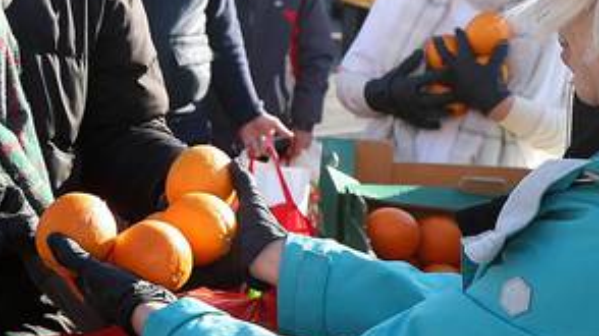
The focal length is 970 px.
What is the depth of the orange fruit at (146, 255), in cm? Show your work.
Opposite edges: (117, 235), (192, 273)
Actual size: about 14.0 cm
Size in pixels = sqrt((192 - 117)^2 + (273 - 235)^2) = 84 px
Distance from the camera = focal length * actual size / size in pixels = 970 * 14.0 / 84 = 161.7 cm
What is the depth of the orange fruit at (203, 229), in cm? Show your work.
Opposite edges: (182, 195), (226, 254)
Actual size: about 13.0 cm
Size in pixels = sqrt((226 - 182)^2 + (254 - 195)^2) = 74 px
Distance from the camera = focal length * actual size / size in pixels = 970 * 13.0 / 74 = 170.4 cm
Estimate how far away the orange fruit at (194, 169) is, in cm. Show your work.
Opposite edges: (164, 185), (232, 185)
Actual size: about 13.2 cm
Size in pixels = 232 - 164 = 68 px
Distance from the camera = focal length * actual size / size in pixels = 970 * 13.2 / 68 = 188.3 cm
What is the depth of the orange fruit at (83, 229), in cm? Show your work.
Opposite edges: (35, 231), (118, 231)
Actual size: about 14.1 cm
Size in pixels = 118 - 35 = 83 px
Distance from the camera = focal length * actual size / size in pixels = 970 * 14.1 / 83 = 164.8 cm
